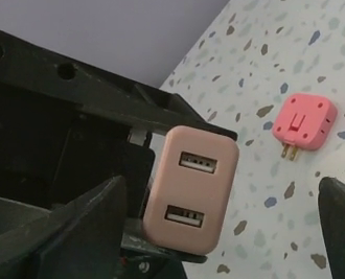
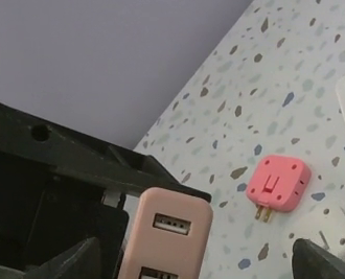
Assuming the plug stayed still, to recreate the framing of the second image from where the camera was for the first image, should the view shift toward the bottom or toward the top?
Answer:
toward the top
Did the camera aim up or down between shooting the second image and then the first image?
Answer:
down
